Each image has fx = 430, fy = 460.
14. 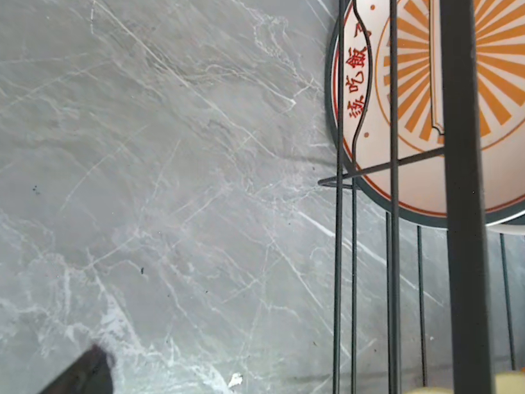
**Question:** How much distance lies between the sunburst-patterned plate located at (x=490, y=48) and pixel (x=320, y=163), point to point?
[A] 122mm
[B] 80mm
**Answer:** [A]

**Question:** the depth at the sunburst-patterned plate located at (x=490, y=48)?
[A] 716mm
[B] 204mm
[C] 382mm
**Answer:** [B]

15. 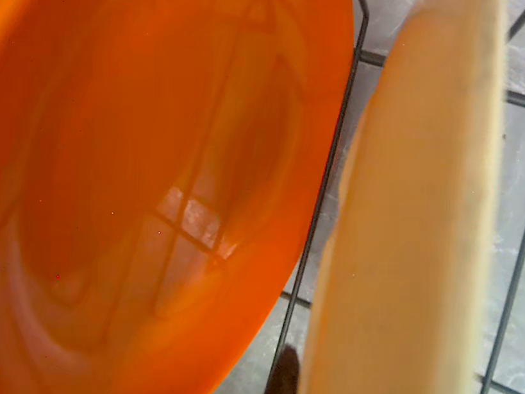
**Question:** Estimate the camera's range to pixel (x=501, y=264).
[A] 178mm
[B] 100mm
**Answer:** [A]

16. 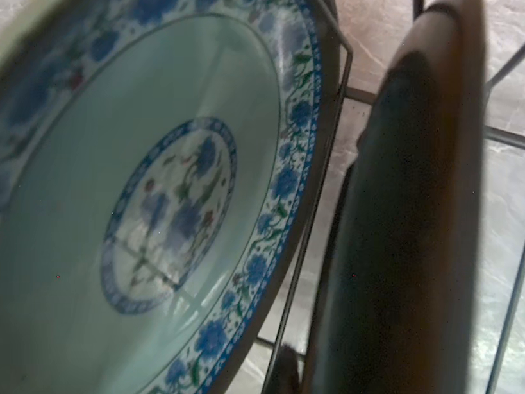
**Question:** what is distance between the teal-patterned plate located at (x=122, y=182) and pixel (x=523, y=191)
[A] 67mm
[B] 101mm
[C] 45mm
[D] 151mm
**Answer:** [D]

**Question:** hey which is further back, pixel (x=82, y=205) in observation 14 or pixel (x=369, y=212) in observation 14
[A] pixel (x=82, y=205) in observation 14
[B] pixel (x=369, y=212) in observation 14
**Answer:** [B]

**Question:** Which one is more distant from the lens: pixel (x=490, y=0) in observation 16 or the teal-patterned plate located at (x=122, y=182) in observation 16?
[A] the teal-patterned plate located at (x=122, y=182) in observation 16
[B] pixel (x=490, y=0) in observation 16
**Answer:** [B]

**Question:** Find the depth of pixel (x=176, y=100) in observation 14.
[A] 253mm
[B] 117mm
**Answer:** [A]

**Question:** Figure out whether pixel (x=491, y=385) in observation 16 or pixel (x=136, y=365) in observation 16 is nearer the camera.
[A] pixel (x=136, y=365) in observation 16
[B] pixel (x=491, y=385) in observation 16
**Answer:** [A]

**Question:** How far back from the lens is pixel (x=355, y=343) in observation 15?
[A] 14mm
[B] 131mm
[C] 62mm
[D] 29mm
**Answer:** [C]

